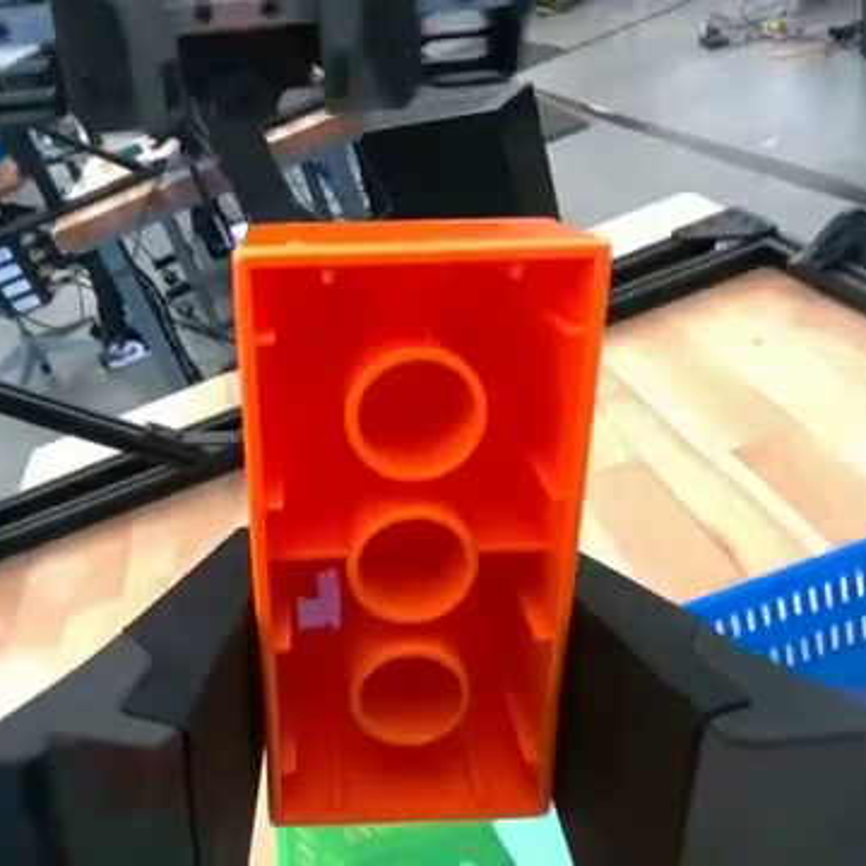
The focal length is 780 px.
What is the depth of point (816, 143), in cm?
269.4
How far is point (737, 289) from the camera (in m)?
0.62
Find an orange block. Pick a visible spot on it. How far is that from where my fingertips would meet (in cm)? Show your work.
Where the fingertips would meet: pixel (397, 559), depth ≈ 10.9 cm
Orange block: pixel (417, 323), depth ≈ 7.4 cm
Ahead = object depth − fingertip depth = 7.4 − 10.9 = -3.5 cm
Right of the fingertips ≈ -0.1 cm
Down from the fingertips ≈ -2.8 cm
Distance = √(ahead² + right² + down²) = √((-3.5)² + (-0.1)² + (-2.8)²) = 4.5 cm
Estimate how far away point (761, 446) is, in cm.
47.4
